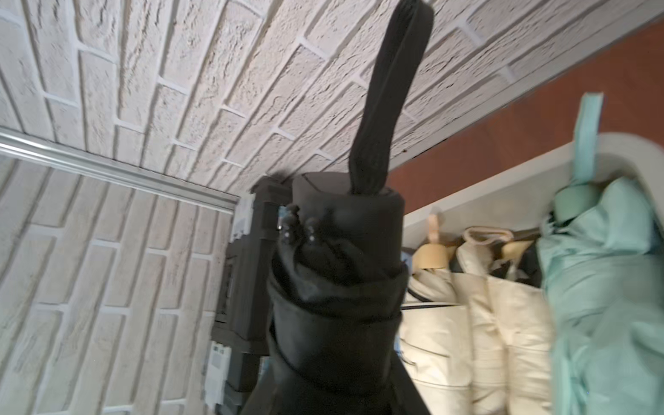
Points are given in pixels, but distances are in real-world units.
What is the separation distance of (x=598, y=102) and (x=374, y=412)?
0.201 m

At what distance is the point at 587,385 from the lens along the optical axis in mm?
144

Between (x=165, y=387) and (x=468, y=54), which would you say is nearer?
(x=468, y=54)

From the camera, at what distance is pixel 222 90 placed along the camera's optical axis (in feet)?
1.420

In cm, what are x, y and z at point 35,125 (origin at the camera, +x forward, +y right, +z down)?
(53.4, -54.5, -14.1)

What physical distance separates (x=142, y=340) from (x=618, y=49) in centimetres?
84.7

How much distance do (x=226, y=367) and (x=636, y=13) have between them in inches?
27.83

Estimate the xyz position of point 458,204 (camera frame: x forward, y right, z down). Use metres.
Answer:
(0.244, 0.109, -0.003)

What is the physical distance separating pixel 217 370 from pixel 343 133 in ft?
1.532

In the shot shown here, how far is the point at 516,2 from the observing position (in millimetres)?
294

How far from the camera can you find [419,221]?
0.276 metres

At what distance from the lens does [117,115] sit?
1.624 feet

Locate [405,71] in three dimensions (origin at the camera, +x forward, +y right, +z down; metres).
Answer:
(0.068, 0.018, -0.030)

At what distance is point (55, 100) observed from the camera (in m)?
0.471

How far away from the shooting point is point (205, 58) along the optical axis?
383 millimetres

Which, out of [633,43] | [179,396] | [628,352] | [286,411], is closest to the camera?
[286,411]

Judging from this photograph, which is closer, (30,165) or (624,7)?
(624,7)

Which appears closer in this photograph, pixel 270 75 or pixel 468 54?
pixel 468 54

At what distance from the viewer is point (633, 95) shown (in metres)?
0.276

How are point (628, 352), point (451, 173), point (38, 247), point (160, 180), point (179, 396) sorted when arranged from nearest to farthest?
1. point (628, 352)
2. point (451, 173)
3. point (38, 247)
4. point (179, 396)
5. point (160, 180)

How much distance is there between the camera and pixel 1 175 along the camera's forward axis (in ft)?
1.752

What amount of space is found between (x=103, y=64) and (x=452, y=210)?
489mm

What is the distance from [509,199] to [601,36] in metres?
0.258
